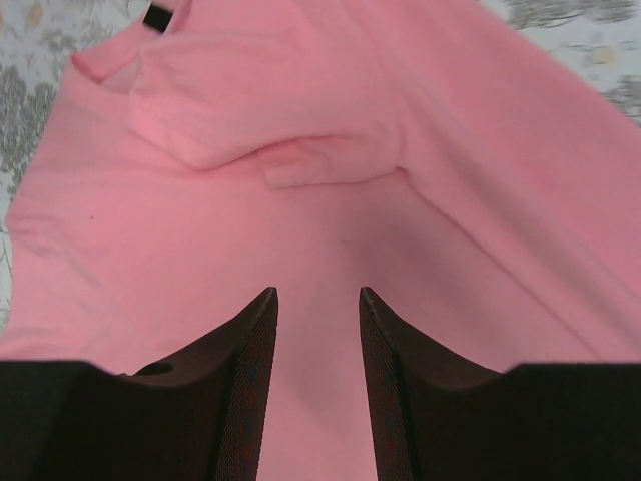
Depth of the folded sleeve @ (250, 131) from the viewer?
0.245 metres
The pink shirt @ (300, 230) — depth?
0.243 metres
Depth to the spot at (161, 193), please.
0.269 metres
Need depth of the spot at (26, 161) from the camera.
0.301 metres
